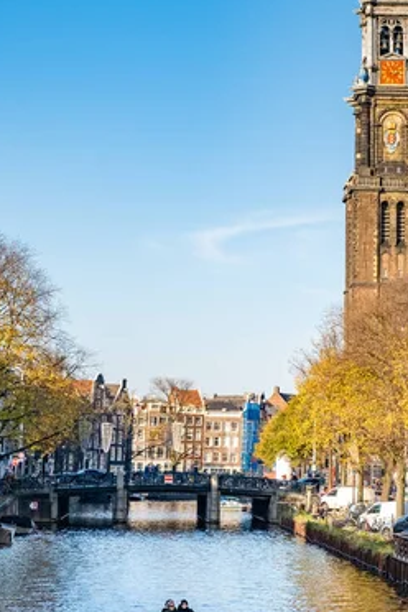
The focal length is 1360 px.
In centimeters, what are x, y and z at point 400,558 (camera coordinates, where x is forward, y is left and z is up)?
(6668, -968, -1244)

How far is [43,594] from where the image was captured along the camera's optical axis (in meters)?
58.7

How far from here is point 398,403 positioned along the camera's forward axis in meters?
77.4

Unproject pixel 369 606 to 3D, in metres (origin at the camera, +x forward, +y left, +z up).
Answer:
(56.28, -6.86, -12.47)

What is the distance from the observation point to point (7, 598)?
56.7m

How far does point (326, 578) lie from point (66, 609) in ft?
61.3

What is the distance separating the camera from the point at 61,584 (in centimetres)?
6339

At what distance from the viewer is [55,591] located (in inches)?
2374

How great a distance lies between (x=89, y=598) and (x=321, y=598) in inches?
397

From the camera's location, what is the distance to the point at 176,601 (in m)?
59.6

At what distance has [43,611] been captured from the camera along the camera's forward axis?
5306cm

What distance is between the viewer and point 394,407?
79.2 meters

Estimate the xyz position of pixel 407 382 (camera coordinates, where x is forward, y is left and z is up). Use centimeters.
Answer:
(7325, -1098, -414)

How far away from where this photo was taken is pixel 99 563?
76802mm
